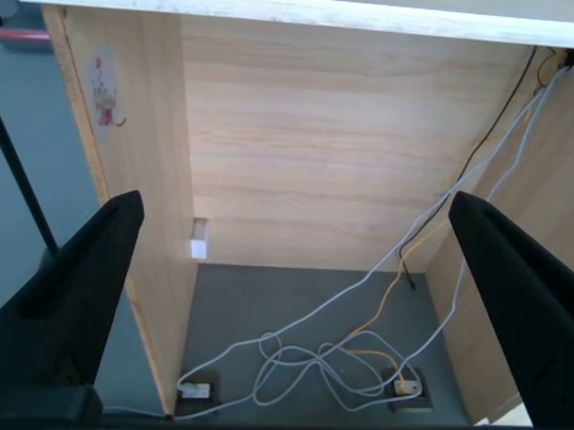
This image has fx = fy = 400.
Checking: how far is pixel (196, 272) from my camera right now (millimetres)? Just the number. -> 1277
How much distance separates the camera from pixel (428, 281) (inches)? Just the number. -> 54.2
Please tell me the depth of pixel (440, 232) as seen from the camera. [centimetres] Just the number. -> 126.9
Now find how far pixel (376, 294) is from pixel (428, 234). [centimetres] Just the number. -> 24.5
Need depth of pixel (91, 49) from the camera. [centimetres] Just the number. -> 36.4
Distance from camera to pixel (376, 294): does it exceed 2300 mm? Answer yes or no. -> No
